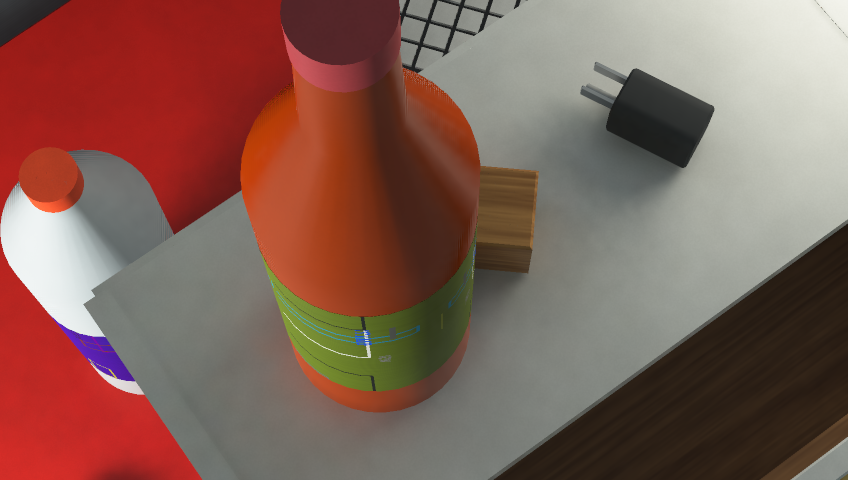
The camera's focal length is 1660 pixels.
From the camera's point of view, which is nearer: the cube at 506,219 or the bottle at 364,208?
The bottle
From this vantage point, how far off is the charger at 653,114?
~70.0 cm
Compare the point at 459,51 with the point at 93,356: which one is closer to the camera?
The point at 459,51
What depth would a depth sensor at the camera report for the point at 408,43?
~118.5 cm
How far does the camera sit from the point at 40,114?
~118.9 cm
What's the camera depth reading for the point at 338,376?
~64.0 cm
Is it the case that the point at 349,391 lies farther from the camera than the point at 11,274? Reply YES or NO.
NO
